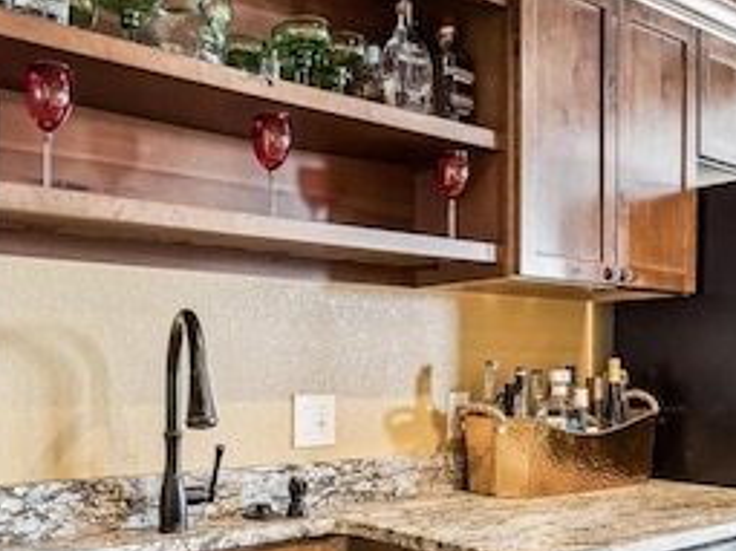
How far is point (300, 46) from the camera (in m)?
1.74
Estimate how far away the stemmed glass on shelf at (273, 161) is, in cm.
155.7
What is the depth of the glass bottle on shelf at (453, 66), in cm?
193.8
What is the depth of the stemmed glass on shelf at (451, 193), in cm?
183.6
